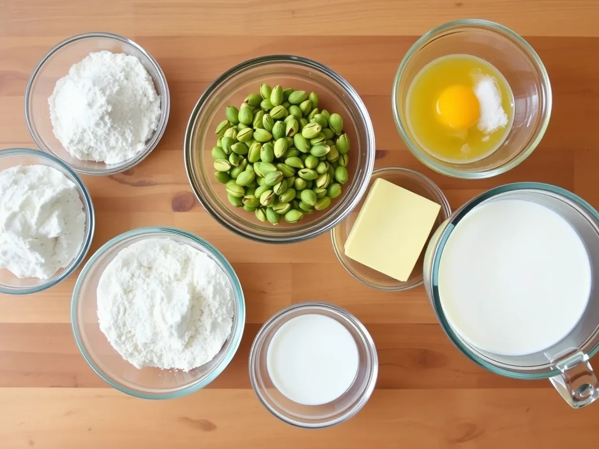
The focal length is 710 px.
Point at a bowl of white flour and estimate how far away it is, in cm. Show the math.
Location: (158, 312)
Opposite edges: (74, 288), (240, 337)
Apparent size = √((240 − 74)² + (337 − 288)²) = 173 px
Physical size ≈ 15.5 cm
Distance from the camera = focal length × physical size ÷ apparent size = 710 × 15.5 ÷ 173 = 63.6 cm
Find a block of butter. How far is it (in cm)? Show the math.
Location: (392, 229)
Opposite edges: (372, 269), (408, 191)
Apparent size = √((408 − 372)² + (269 − 191)²) = 86 px
Physical size ≈ 7.7 cm
Distance from the camera = focal length × physical size ÷ apparent size = 710 × 7.7 ÷ 86 = 63.6 cm
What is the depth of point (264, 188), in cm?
60.1
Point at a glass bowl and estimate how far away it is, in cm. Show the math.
Location: (236, 96)
Opposite edges: (191, 186), (362, 102)
Apparent size = √((362 − 191)² + (186 − 102)²) = 191 px
Physical size ≈ 16.9 cm
Distance from the camera = focal length × physical size ÷ apparent size = 710 × 16.9 ÷ 191 = 62.8 cm
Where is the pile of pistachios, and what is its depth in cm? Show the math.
Location: (281, 155)
Opposite edges: (220, 122), (340, 186)
Apparent size = √((340 − 220)² + (186 − 122)²) = 136 px
Physical size ≈ 11.6 cm
Distance from the camera = focal length × physical size ÷ apparent size = 710 × 11.6 ÷ 136 = 60.6 cm
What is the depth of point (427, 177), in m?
0.645
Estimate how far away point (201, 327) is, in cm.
63.0
